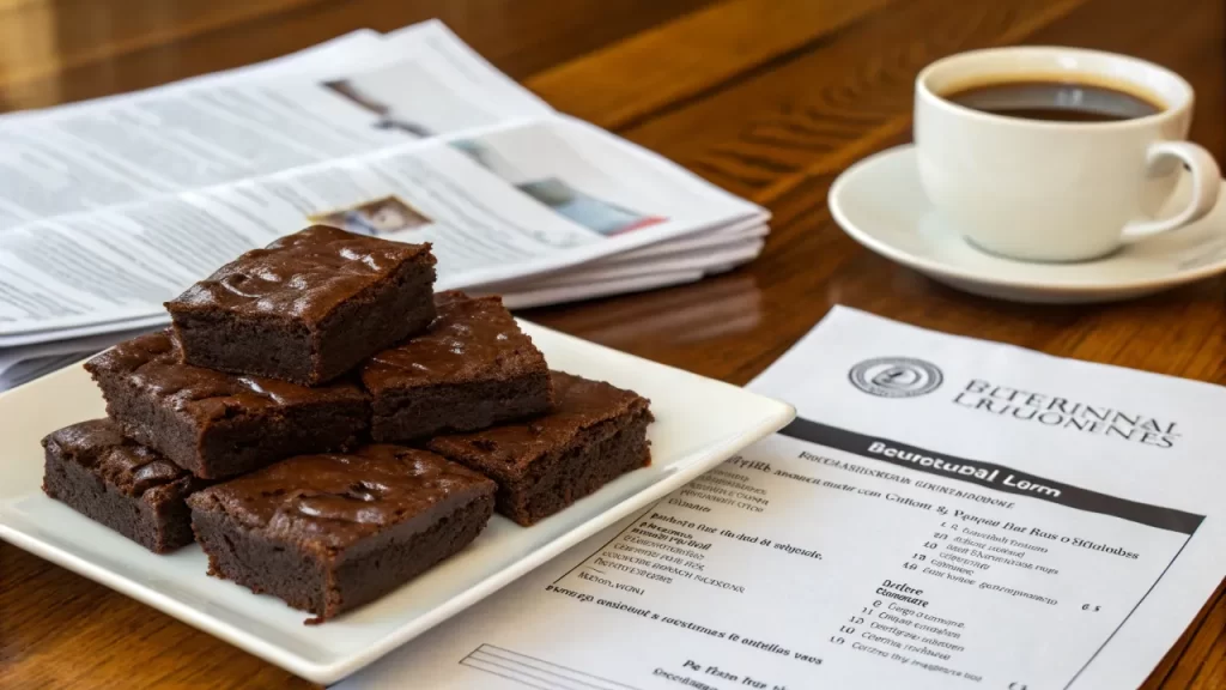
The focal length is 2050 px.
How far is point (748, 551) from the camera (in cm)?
54.7
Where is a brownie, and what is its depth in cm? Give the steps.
Pixel: (340, 524)
Edge pixels: (200, 543), (492, 503)
Size in pixels = sqrt((492 - 200)**2 + (543 - 503)**2) = 295 px
Actual size ~ 7.4 cm
Depth = focal length * actual size / size in pixels = 2050 * 7.4 / 295 = 51.4 cm
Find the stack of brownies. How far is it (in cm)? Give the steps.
Pixel: (338, 423)
Edge pixels: (43, 442), (647, 407)
Size in pixels = sqrt((647 - 43)**2 + (442 - 407)**2) = 605 px
Actual size ~ 16.1 cm
Depth = focal length * actual size / size in pixels = 2050 * 16.1 / 605 = 54.6 cm
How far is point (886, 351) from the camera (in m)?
0.66
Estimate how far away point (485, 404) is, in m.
0.56
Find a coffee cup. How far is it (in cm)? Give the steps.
Pixel: (1057, 150)
Edge pixels: (915, 135), (1217, 167)
Size in pixels = sqrt((1217 - 915)**2 + (167 - 135)**2) = 304 px
Actual size ~ 10.2 cm
Depth = focal length * actual size / size in pixels = 2050 * 10.2 / 304 = 68.8 cm
